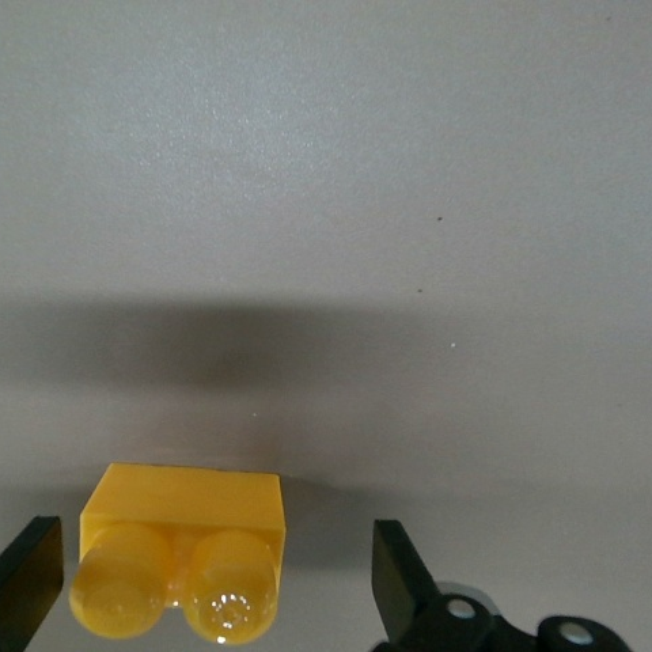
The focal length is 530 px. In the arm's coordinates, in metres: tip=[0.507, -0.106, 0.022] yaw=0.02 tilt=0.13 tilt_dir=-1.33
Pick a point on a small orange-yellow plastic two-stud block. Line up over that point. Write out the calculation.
Small orange-yellow plastic two-stud block: at (184, 537)
Where the gripper would land: (219, 530)
Offset right in the image ≈ -0.011 m
Offset up in the image ≈ -0.002 m
Image right, in the arm's axes = (cos(yaw), sin(yaw)) = (cos(0.02), sin(0.02)) = (1.000, 0.020)
Image up, in the arm's axes = (-sin(yaw), cos(yaw)) = (-0.020, 1.000)
Move = offset right × image right + offset up × image up = -0.011 × (1.000, 0.020) + (-0.002) × (-0.020, 1.000) = (-0.011, -0.002) m
Target = tip + move = (0.507, -0.106) + (-0.011, -0.002) = (0.496, -0.108) m
Distance to move = √((-0.011)² + (-0.002)²) = 0.011 m
Lined up before the move (within 0.02 m)? 0.011 < 0.02, so yes
